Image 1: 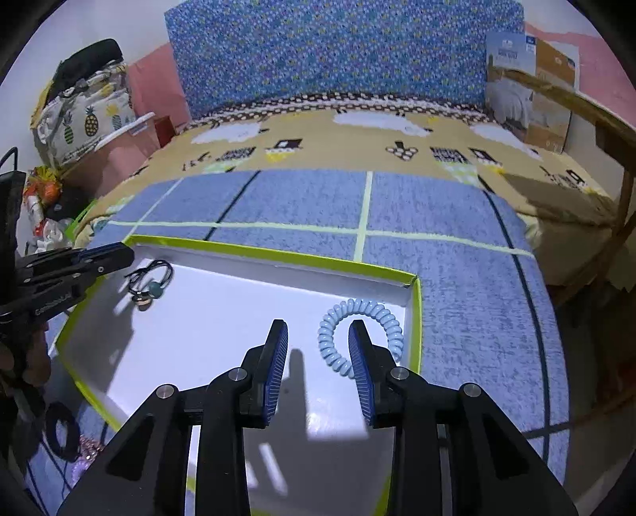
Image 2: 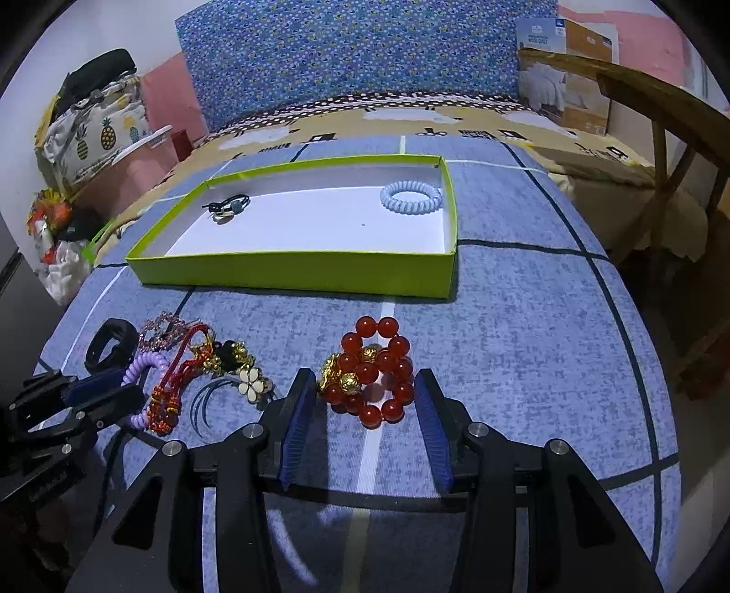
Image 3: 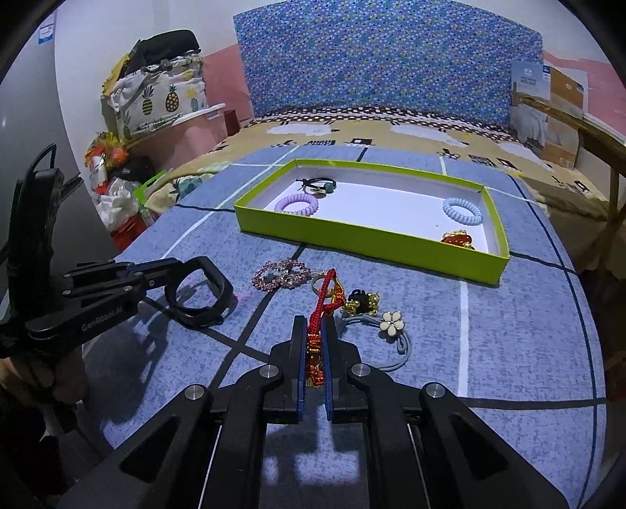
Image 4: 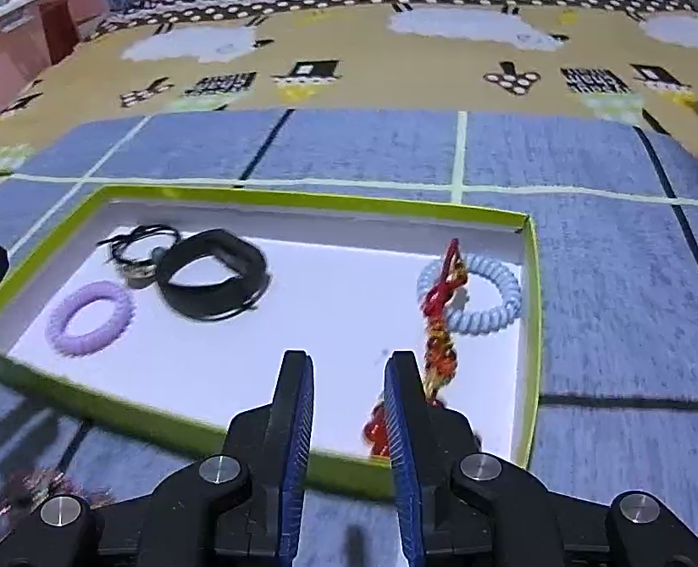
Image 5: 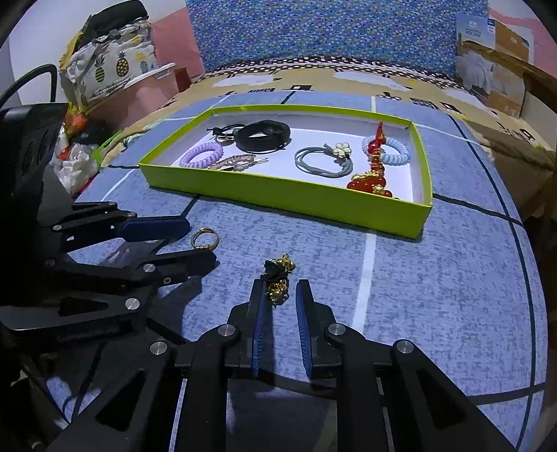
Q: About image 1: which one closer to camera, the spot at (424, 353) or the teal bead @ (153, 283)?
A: The spot at (424, 353) is in front.
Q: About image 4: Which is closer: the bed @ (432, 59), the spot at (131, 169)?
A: It looks like the spot at (131, 169) is nearer.
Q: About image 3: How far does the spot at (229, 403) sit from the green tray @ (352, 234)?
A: Roughly 170 mm in a straight line.
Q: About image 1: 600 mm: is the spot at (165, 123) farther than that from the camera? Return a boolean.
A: true
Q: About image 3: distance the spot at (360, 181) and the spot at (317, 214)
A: 99 mm
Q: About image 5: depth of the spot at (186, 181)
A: 192 mm or so.
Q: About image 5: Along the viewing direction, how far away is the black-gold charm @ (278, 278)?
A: About 128 mm.
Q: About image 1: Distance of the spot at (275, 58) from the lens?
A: I'd estimate 892 mm.
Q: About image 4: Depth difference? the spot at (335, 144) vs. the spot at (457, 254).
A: By about 146 mm.
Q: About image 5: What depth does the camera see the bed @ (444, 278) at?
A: Depth: 116 mm.
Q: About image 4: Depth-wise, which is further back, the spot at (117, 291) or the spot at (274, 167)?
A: The spot at (274, 167) is the farther one.
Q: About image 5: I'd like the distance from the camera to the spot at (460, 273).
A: Maybe 115 mm.
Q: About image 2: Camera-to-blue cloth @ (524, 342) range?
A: 132 mm, roughly.
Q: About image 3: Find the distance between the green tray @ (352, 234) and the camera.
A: 206 mm.
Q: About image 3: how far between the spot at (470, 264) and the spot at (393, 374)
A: I get 113 mm.
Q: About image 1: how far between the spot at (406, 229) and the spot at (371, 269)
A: About 90 mm, straight-line.
